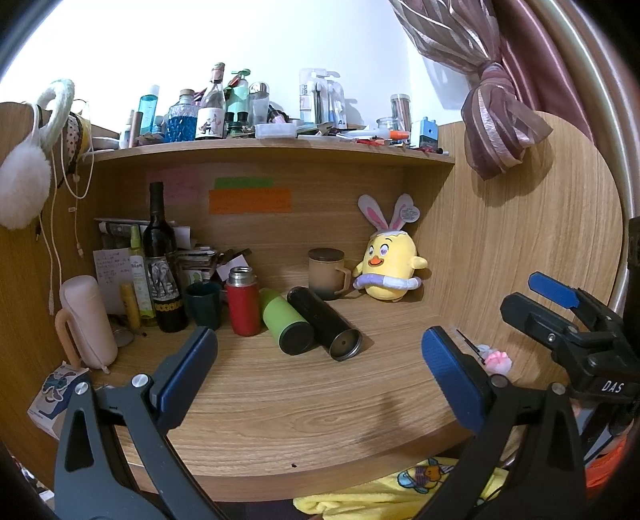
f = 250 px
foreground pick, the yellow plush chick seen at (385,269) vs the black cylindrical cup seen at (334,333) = The black cylindrical cup.
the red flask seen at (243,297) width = 5.8 cm.
